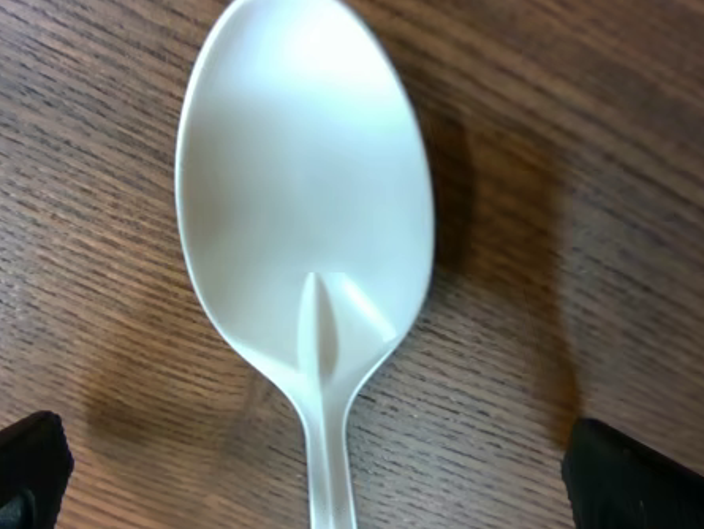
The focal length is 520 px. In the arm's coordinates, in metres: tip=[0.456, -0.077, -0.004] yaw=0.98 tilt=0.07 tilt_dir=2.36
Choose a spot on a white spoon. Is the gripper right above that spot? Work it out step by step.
White spoon: at (304, 189)
Spot straight below the gripper: (313, 440)
Error right in the image ≈ -0.002 m
Error up in the image ≈ 0.048 m
Image right, in the arm's axes = (cos(yaw), sin(yaw)) = (cos(0.98), sin(0.98)) = (0.557, 0.830)
Image up, in the arm's axes = (-sin(yaw), cos(yaw)) = (-0.830, 0.557)
Move = error right * image right + error up * image up = -0.002 * (0.557, 0.830) + 0.048 * (-0.830, 0.557) = (-0.041, 0.025) m
Target = tip + move = (0.456, -0.077) + (-0.041, 0.025) = (0.415, -0.052) m
Length of the move = sqrt((-0.041)^2 + 0.025^2) = 0.048 m
Lined up (within 0.02 m)? 0.048 >= 0.02, so no
